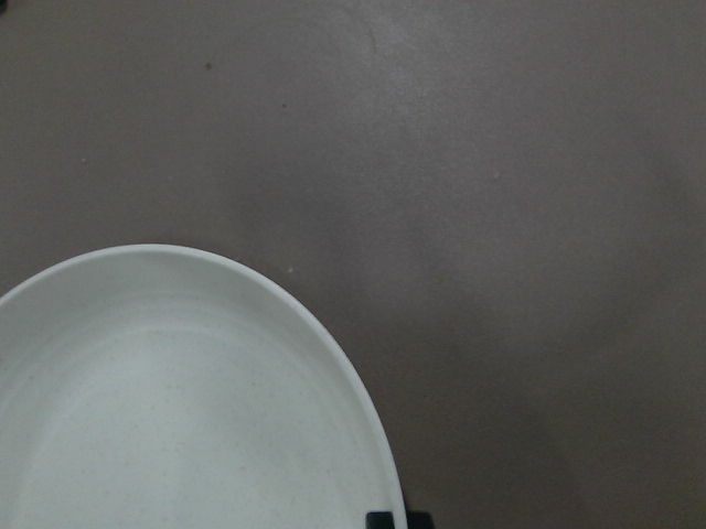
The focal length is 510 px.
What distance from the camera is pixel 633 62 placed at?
193 millimetres

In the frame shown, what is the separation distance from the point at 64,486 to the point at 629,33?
0.28 metres

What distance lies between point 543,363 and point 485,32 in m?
0.13

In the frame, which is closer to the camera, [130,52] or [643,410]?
[643,410]

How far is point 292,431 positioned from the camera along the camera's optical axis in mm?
183

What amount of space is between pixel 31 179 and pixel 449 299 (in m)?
0.20

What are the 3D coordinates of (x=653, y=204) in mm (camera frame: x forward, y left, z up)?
(180, -106, 21)

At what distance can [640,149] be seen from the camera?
18.5 cm

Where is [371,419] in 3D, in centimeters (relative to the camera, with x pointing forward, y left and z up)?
(17.3, -0.6, -5.3)

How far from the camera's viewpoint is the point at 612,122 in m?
0.19

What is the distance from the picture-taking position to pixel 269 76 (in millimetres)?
225

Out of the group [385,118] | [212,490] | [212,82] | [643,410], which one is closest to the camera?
[643,410]

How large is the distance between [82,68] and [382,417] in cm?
21.7

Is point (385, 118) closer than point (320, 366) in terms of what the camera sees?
No

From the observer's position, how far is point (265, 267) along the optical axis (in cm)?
20.4

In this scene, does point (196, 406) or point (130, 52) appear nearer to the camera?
point (196, 406)

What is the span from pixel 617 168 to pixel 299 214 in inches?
4.75

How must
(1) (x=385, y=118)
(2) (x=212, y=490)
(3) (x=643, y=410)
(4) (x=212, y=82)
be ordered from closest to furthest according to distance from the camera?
(3) (x=643, y=410)
(2) (x=212, y=490)
(1) (x=385, y=118)
(4) (x=212, y=82)

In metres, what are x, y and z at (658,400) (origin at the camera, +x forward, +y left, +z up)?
(0.166, -0.099, -0.045)

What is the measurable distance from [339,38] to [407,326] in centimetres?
12.9

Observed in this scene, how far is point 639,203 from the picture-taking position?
0.18m

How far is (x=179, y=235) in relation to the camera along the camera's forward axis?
0.22 meters

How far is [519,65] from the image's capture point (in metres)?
0.20
